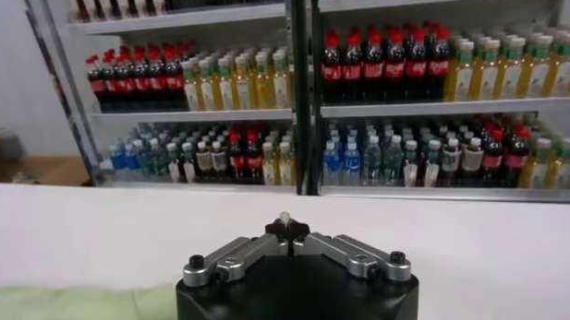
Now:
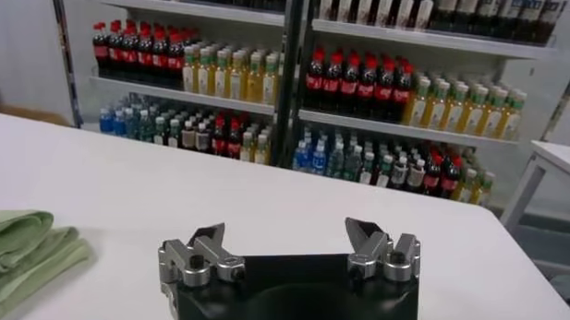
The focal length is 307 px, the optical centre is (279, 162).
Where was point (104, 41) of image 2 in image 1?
[99, 75]
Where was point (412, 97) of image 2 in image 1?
[453, 66]
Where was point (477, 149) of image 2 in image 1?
[539, 112]
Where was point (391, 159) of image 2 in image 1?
[438, 143]
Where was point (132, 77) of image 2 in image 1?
[135, 107]
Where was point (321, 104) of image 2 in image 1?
[345, 96]
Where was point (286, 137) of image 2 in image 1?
[311, 138]
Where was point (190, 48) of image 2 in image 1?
[188, 63]
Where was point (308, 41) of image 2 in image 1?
[316, 27]
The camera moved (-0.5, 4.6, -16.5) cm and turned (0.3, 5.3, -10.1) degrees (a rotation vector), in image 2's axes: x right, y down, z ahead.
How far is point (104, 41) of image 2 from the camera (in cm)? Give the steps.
Same point in image 1: (99, 75)
Lens distortion: small
Corrected for the turn = (99, 75) rotated by (-0.3, -5.3, 10.1) degrees = (79, 37)
Parallax in x = 79 - 104 = -25 px
Pixels from centre = 79 - 279 = -200 px
Depth = (focal length * move right - pixels from centre * move ahead) / parallax = (307 * (-0.5) - (-200) * (-16.5)) / (-25) = (-153.5 - 3300) / (-25) = -3453.5 / (-25) = 138.1 cm
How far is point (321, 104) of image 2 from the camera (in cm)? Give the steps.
Same point in image 1: (345, 96)
Lens distortion: small
Corrected for the turn = (345, 96) rotated by (-0.3, -5.3, 10.1) degrees = (326, 109)
Parallax in x = 326 - 321 = 5 px, too small to triangulate
Depth by eye ≈ 131.7 cm
